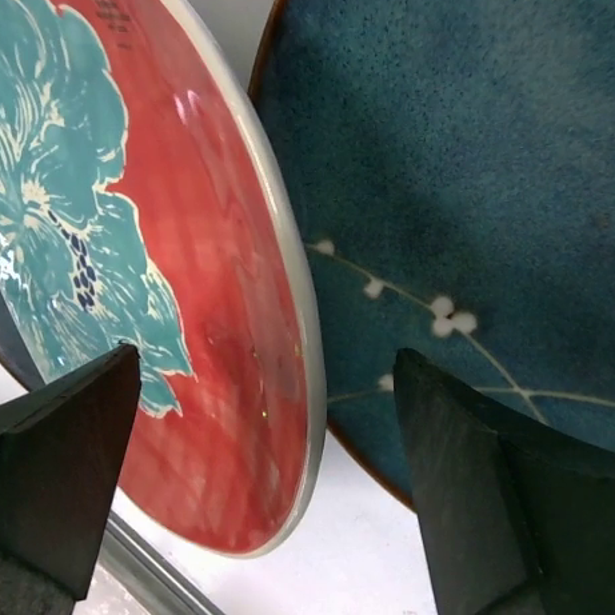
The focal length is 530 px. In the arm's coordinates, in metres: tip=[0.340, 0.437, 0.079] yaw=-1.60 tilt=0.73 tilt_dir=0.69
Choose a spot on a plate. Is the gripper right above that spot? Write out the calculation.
Plate: pixel (484, 138)
Where the gripper would land: (264, 358)
Gap right in the image ≈ 0.046 m
Gap up in the image ≈ 0.060 m
Image right, in the arm's axes = (cos(yaw), sin(yaw)) = (cos(-1.60), sin(-1.60)) = (-0.029, -1.000)
Image up, in the arm's axes = (-sin(yaw), cos(yaw)) = (1.000, -0.029)
Move = gap right × image right + gap up × image up = 0.046 × (-0.029, -1.000) + 0.060 × (1.000, -0.029) = (0.059, -0.048) m
New position = tip + move = (0.340, 0.437) + (0.059, -0.048) = (0.399, 0.389) m
Distance to move = √(0.059² + (-0.048)²) = 0.076 m
Lined up (within 0.02 m)? 0.076 ≥ 0.02, so no
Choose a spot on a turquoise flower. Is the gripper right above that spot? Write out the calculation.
Turquoise flower: pixel (43, 111)
Where the gripper would land: (264, 358)
Gap right in the image ≈ -0.111 m
Gap up in the image ≈ 0.066 m
Image right, in the arm's axes = (cos(yaw), sin(yaw)) = (cos(-1.60), sin(-1.60)) = (-0.029, -1.000)
Image up, in the arm's axes = (-sin(yaw), cos(yaw)) = (1.000, -0.029)
Move = gap right × image right + gap up × image up = -0.111 × (-0.029, -1.000) + 0.066 × (1.000, -0.029) = (0.069, 0.109) m
New position = tip + move = (0.340, 0.437) + (0.069, 0.109) = (0.409, 0.546) m
Distance to move = √(0.069² + 0.109²) = 0.129 m
Lined up (within 0.02 m)? 0.129 ≥ 0.02, so no
